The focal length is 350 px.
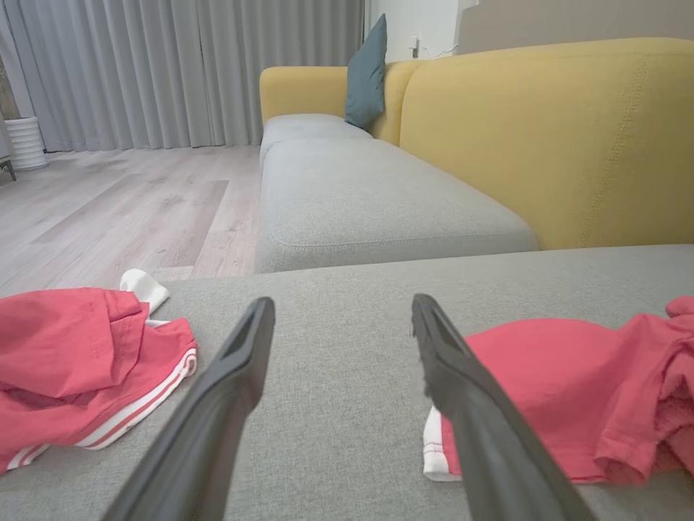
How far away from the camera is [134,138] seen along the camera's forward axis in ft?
11.066

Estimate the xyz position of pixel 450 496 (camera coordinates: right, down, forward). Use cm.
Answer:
(6.2, 14.1, 20.3)

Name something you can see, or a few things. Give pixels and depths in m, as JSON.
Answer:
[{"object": "yellow backrest", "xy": [572, 137], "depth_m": 0.677}]

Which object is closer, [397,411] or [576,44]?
[397,411]

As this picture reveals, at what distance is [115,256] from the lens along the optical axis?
1.315 m

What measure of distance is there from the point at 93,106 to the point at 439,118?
3428 mm

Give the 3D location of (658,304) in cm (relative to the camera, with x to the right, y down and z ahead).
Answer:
(33.8, 4.7, 37.5)

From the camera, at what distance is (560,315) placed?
355 mm

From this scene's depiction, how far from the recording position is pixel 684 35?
73.7 centimetres

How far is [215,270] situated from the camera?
123.2cm

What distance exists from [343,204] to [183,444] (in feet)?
2.274

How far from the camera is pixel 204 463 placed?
5.8 centimetres

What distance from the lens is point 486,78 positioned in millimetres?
968

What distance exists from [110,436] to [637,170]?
2.694ft

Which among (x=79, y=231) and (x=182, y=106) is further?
(x=182, y=106)

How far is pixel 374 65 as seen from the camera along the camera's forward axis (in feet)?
5.769

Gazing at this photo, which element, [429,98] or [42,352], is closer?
[42,352]

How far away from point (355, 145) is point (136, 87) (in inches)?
115.43
